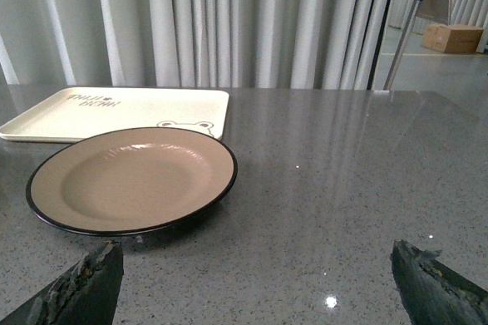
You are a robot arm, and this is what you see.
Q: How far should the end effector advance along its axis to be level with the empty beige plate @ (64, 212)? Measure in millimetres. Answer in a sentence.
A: Along where the gripper points, the separation between its tips and the empty beige plate @ (64, 212) is 178 millimetres.
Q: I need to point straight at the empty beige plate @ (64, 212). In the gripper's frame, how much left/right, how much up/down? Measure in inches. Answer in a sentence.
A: The in-plane displacement from the gripper axis to the empty beige plate @ (64, 212) amounts to 6.3 inches to the left and 4.7 inches down.
